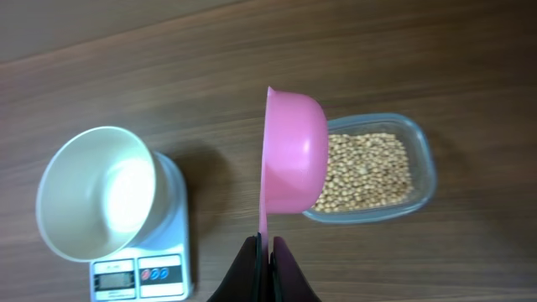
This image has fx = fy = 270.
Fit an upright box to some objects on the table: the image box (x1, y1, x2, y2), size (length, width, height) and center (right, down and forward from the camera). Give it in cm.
- clear plastic container: [303, 113, 437, 224]; [13.8, 12.4, 7.5]; [11.9, 2.7, 34.3] cm

